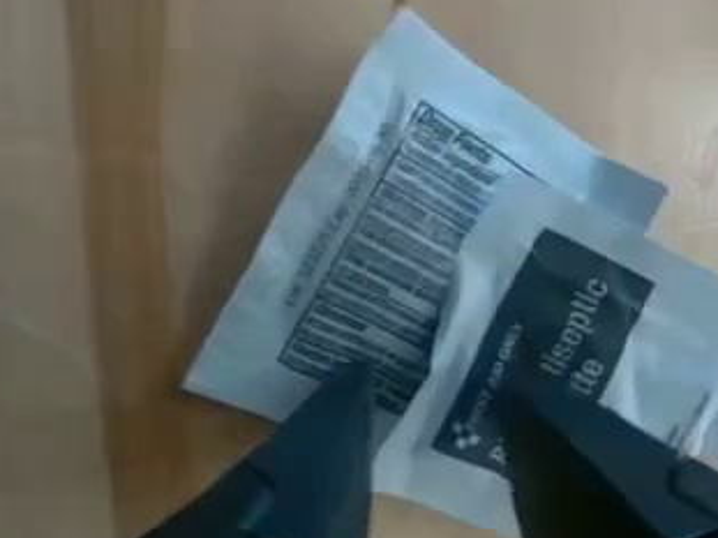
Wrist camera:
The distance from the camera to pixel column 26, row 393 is 3.7 inches.
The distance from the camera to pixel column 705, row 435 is 4.5 inches.
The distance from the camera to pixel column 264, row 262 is 4.0 inches.
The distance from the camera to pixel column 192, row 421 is 4.0 inches.
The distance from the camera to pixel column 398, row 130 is 4.0 inches.
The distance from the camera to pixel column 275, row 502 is 2.6 inches.
